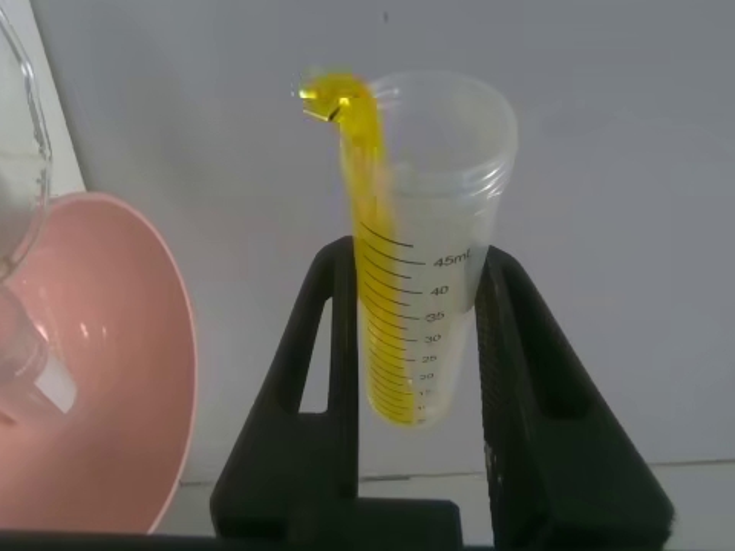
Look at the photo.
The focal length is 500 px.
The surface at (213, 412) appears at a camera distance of thirty-seven centimetres.
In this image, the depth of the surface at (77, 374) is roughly twenty-five centimetres.
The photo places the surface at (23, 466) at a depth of twenty-two centimetres.
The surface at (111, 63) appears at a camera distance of twenty-eight centimetres.
